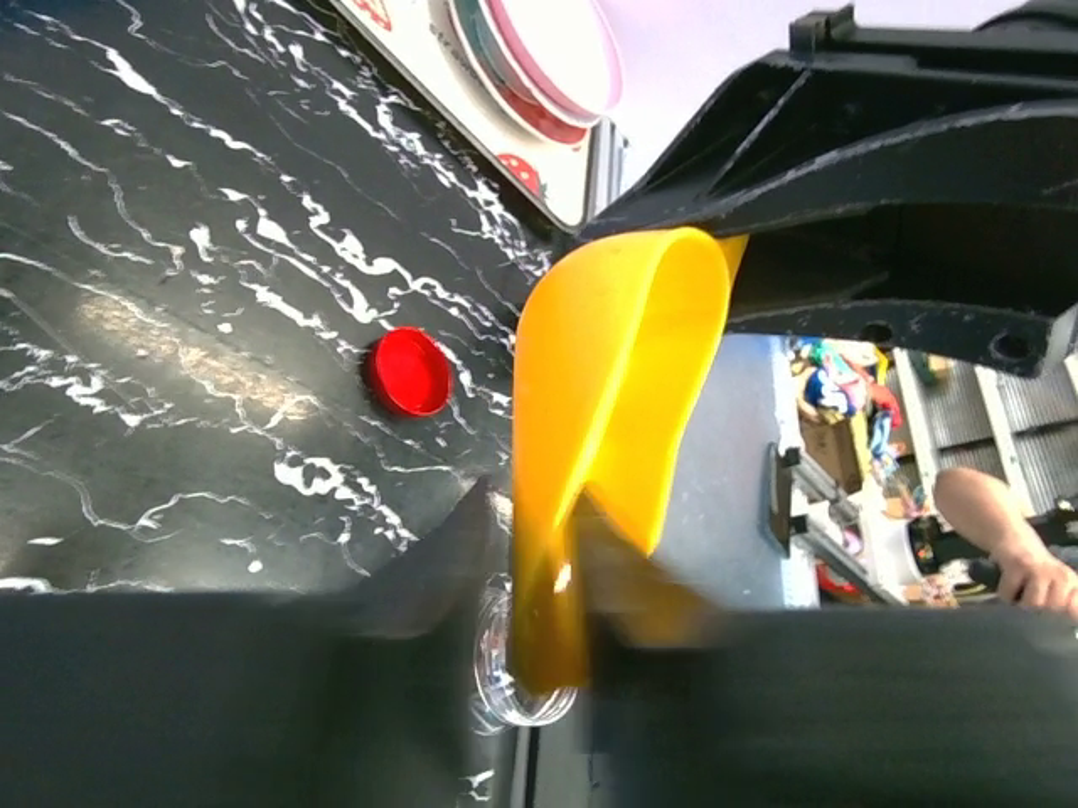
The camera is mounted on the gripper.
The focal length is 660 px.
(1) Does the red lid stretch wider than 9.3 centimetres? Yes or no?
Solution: no
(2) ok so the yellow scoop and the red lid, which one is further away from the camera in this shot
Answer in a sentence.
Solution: The red lid is further.
